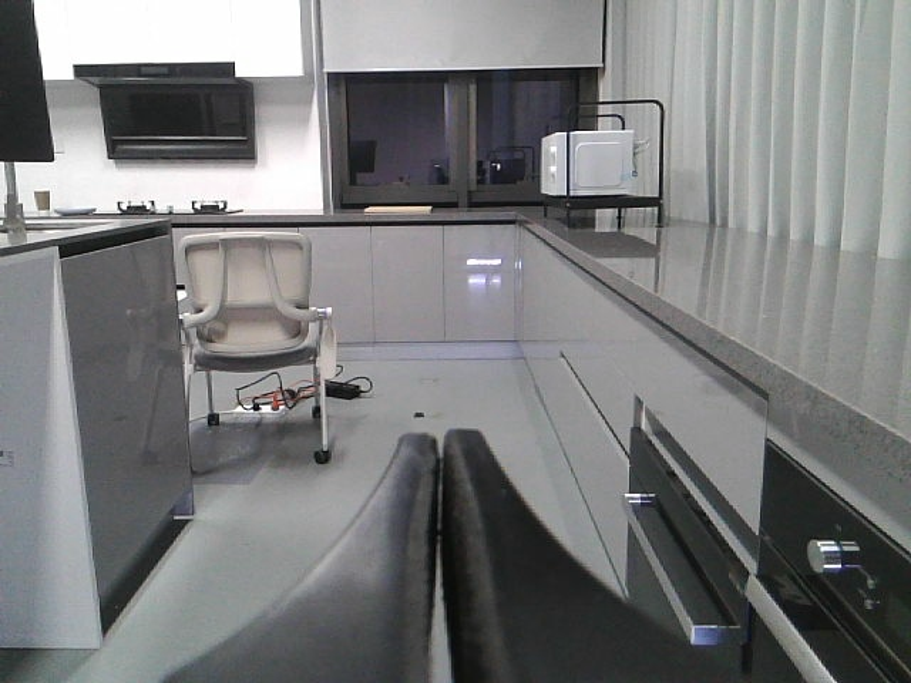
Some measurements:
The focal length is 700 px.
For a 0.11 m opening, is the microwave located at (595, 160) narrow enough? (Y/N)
N.
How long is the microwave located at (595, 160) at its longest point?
close to 0.37 m
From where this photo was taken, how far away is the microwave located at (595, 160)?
2.69 m.
